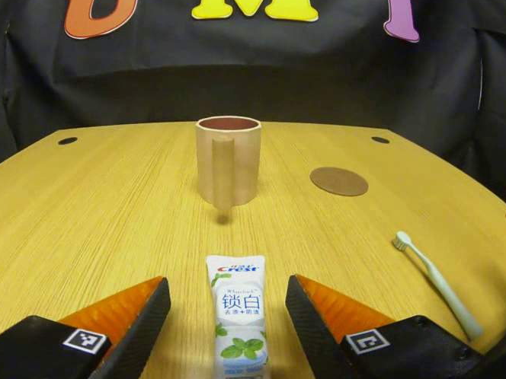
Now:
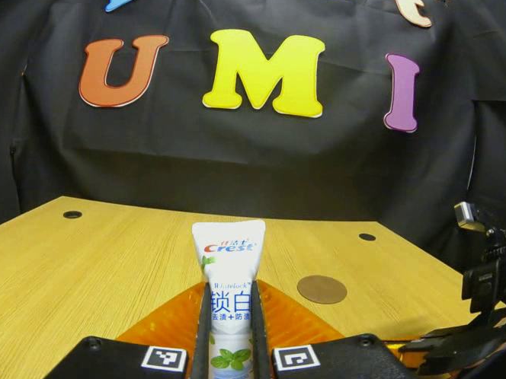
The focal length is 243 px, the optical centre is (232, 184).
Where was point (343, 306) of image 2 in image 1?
[366, 200]
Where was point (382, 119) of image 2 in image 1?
[382, 26]
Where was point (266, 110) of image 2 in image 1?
[259, 17]
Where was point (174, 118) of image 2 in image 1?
[164, 33]
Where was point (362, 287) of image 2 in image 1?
[383, 183]
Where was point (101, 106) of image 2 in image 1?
[89, 37]
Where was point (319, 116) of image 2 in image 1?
[315, 20]
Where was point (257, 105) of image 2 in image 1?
[249, 12]
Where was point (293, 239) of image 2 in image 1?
[301, 136]
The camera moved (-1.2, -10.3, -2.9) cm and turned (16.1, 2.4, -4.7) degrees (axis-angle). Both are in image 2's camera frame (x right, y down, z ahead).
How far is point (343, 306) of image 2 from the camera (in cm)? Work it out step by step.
Match in image 1: (366, 200)
Lens distortion: too large to triangulate
Depth by eye ≈ 31.2 cm
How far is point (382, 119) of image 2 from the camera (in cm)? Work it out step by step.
Match in image 1: (382, 26)
Lens distortion: too large to triangulate
Depth by eye ≈ 61.4 cm
